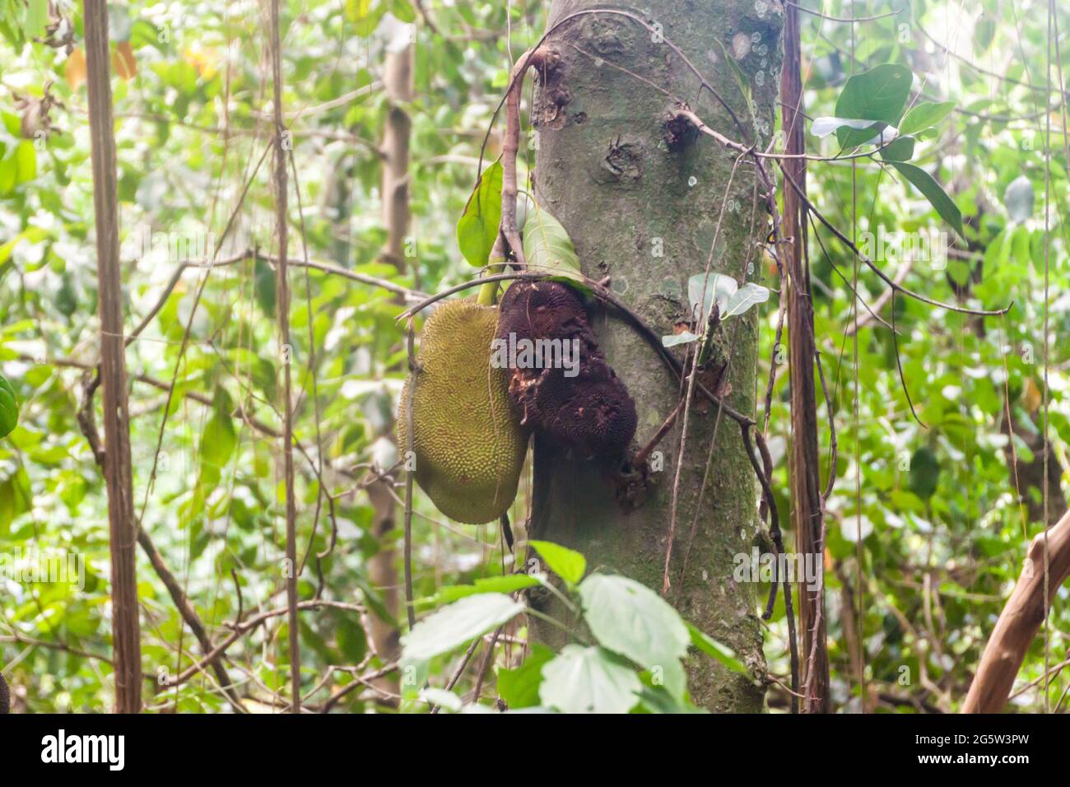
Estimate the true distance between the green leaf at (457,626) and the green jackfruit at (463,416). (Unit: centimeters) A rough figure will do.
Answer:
Approximately 74 centimeters.
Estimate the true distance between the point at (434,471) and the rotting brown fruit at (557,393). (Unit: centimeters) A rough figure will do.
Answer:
Approximately 34 centimeters.
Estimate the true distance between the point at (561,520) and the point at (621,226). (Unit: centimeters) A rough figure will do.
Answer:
Approximately 47 centimeters.
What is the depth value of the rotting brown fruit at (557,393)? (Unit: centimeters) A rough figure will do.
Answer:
Approximately 200 centimeters.
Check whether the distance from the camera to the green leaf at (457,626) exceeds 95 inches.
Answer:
No.
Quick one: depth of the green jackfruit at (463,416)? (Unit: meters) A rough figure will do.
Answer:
Approximately 2.22 meters.
